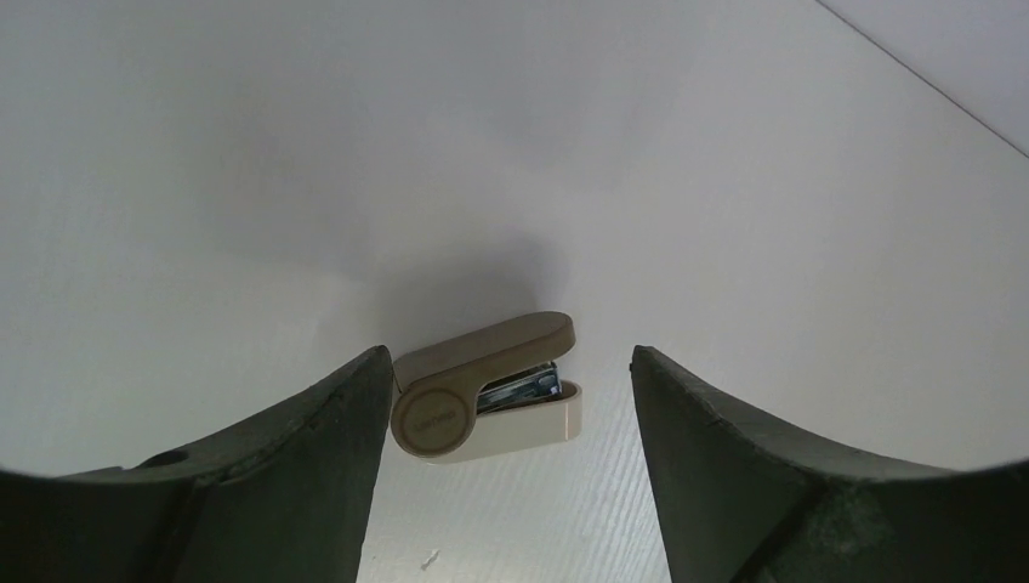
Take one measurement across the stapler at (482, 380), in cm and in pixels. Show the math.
Physical size: about 4.0 cm
Edge pixels: (473, 332), (497, 454)
Apparent size = sqrt((497 - 473)^2 + (454 - 332)^2) = 124 px
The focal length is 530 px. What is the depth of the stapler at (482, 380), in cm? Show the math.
Distance from the camera = focal length * physical size / apparent size = 530 * 4.0 / 124 = 17.1 cm
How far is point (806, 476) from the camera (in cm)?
5.9
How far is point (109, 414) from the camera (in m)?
0.151
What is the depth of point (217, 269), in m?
0.152
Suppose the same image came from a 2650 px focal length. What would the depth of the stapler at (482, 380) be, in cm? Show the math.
Distance from the camera = focal length * physical size / apparent size = 2650 * 4.0 / 124 = 85.5 cm
